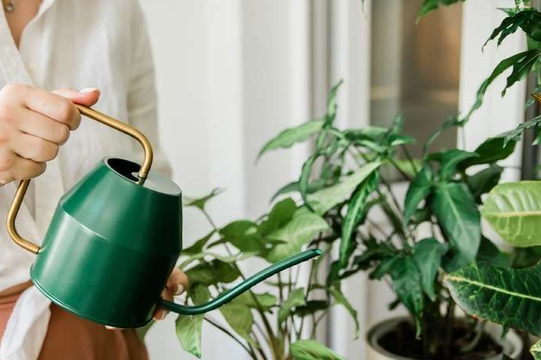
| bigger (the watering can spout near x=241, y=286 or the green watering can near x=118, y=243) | The green watering can. |
